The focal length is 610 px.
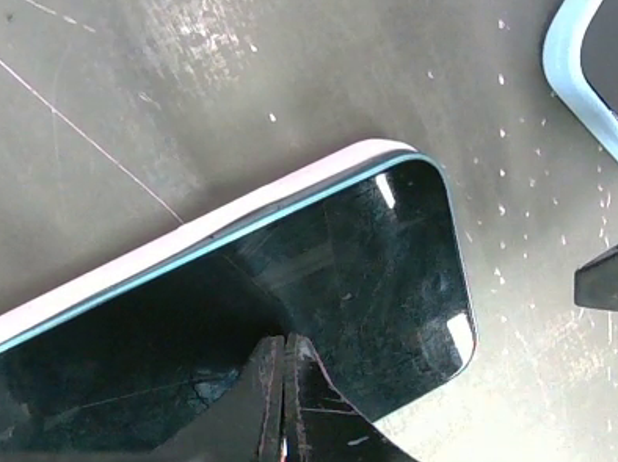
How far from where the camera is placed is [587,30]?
17.3cm

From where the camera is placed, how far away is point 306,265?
148mm

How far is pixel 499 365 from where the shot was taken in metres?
0.21

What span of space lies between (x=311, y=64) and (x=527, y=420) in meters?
0.15

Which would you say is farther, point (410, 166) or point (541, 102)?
point (541, 102)

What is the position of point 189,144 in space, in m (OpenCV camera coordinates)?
(-0.028, -0.020, 0.143)

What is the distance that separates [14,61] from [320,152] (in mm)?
73

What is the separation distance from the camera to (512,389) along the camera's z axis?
0.22m

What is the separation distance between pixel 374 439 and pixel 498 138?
124 millimetres

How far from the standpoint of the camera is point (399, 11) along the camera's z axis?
159 mm

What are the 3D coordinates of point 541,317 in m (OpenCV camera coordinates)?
(0.080, 0.030, 0.214)

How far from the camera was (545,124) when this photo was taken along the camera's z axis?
0.627 ft

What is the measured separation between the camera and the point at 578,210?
20.8 cm

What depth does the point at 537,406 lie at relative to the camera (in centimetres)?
22.6

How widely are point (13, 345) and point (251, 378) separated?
0.175 ft

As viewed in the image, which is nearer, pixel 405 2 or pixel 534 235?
pixel 405 2

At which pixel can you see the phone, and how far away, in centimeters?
(366,274), 15.6 centimeters
